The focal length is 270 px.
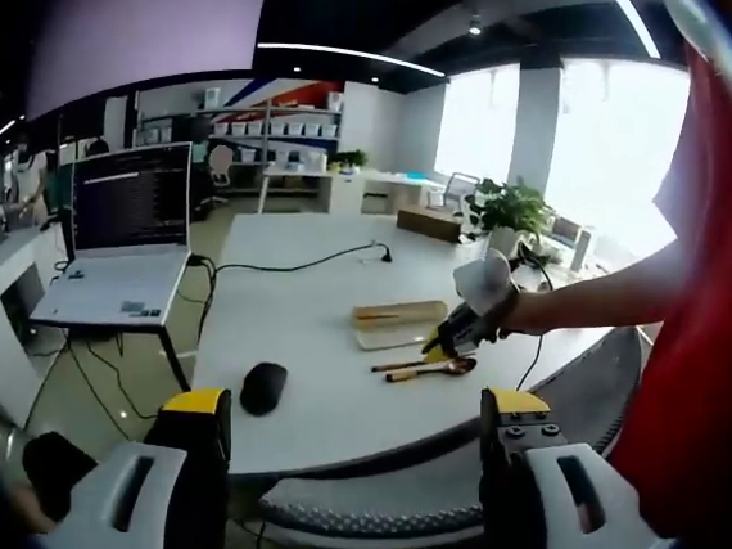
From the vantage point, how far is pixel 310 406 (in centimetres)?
37.5

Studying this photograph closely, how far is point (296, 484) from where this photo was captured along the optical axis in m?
0.247

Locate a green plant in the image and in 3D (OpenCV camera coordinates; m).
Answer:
(511, 206), at (0.659, -0.304, 1.074)

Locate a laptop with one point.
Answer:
[121,233]

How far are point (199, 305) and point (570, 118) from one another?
3972mm

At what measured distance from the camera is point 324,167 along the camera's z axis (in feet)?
10.857

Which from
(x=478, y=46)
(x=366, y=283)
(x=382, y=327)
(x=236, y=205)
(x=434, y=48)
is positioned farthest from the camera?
(x=236, y=205)

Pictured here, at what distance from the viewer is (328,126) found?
4.857 metres

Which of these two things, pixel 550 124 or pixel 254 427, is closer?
pixel 254 427

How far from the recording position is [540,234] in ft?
3.647

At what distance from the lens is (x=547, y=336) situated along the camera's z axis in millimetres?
600

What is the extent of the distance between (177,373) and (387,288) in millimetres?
779

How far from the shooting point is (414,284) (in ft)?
2.569

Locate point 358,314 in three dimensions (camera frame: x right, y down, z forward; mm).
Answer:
(-16, 87, 588)

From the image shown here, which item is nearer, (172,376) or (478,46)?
(172,376)

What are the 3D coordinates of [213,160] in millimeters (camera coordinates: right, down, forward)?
(-2618, -1942, 3835)

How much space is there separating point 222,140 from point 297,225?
16.310ft

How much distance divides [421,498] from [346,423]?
15.8 centimetres

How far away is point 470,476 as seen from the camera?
0.276 m
